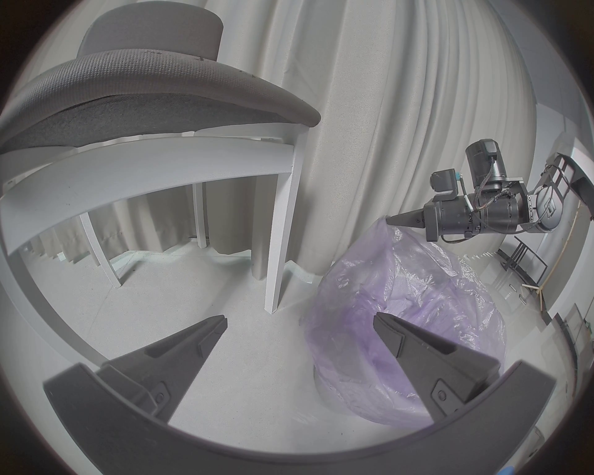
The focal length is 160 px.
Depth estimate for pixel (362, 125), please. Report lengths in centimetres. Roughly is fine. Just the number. 32
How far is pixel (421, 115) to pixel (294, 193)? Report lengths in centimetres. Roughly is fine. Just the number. 43
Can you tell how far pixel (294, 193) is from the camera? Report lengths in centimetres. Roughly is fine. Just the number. 25
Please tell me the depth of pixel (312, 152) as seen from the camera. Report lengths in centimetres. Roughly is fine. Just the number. 40
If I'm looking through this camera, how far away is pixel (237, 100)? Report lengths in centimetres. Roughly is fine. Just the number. 10
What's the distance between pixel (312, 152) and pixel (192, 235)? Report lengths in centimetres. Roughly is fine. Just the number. 52
